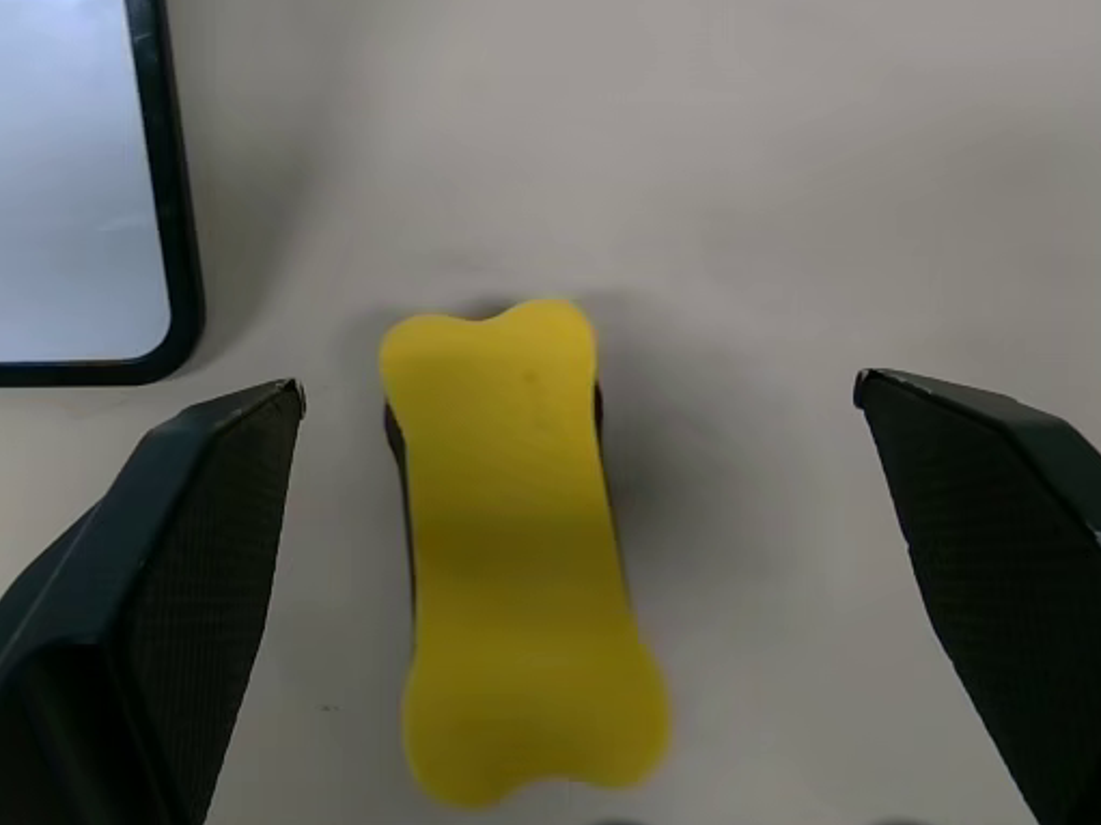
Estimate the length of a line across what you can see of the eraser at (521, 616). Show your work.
Physical size ≈ 6.5 cm
Edge pixels: (482, 320), (543, 781)
Apparent size = √((543 - 482)² + (781 - 320)²) = 465 px
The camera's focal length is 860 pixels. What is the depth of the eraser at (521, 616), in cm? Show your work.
Distance = focal length × physical size / apparent size = 860 × 6.5 / 465 = 12.0 cm
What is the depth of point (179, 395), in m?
0.146
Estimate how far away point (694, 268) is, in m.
0.150
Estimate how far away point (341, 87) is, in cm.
15.9
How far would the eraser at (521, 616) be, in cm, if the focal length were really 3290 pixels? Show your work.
Distance = focal length × physical size / apparent size = 3290 × 6.5 / 465 = 46.0 cm
